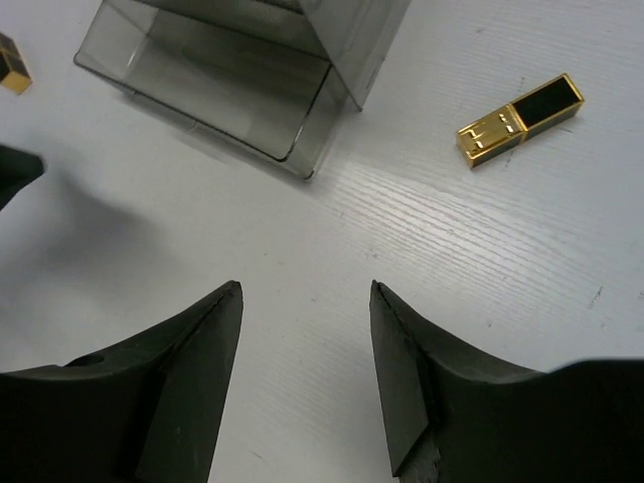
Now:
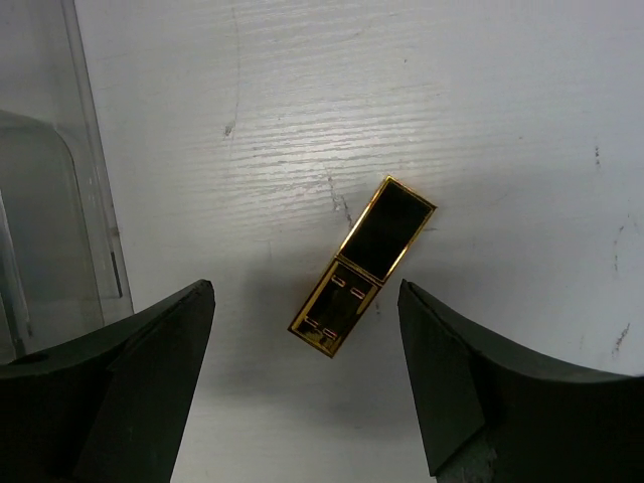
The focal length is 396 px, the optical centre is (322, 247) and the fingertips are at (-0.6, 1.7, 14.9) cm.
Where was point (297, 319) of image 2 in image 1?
[465, 129]
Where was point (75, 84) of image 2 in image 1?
out of view
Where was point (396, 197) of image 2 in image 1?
[562, 86]
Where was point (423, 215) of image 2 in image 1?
[573, 102]
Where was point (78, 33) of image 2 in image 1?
out of view
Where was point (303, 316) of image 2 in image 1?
[470, 129]
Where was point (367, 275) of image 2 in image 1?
[520, 122]
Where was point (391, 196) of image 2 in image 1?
[559, 85]
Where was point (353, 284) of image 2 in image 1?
[510, 124]
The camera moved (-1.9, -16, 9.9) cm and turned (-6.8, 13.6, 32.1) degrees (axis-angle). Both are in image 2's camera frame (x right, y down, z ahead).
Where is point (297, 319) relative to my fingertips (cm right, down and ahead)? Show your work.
Match in image 1: (465, 129)
Lens distortion: small
With the camera's turn undone = (465, 129) rotated by (6.8, -13.6, -32.1) degrees = (277, 49)
Parallax in y = 49 − 319 = -270 px
Pixels from centre = 49 − 247 = -198 px
Depth = (focal length × move down − pixels from centre × move ahead) ÷ parallax = (396 × (-16) − (-198) × 9.9) ÷ (-270) = (-6336 − (-1960.2)) ÷ (-270) = -4375.8 ÷ (-270) = 16.2 cm
Right of the camera = (x − centre x) × depth ÷ focal length = (297 − 322) × 16.2 ÷ 396 = -1.0 cm
Down from the camera = (y − centre y) × depth ÷ focal length = (319 − 247) × 16.2 ÷ 396 = 2.9 cm
From the fingertips = (right, down, depth) − fingertips = (-1.0, 2.9, 16.2) − (-0.6, 1.7, 14.9) = (-0.4, 1.2, 1.3) cm
Is that point where the fingertips would close? maybe
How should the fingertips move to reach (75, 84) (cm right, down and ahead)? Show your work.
Match in image 1: out of view, so can't triangulate
Depth ≈ 16.9 cm
Right of the camera ≈ -10.7 cm
Down from the camera ≈ -7.1 cm
From the fingertips = (right, down, depth) − fingertips = (-10.7, -7.1, 16.9) − (-0.6, 1.7, 14.9) = (-10.1, -8.8, 2.0) cm
Is that point where the fingertips would close? no
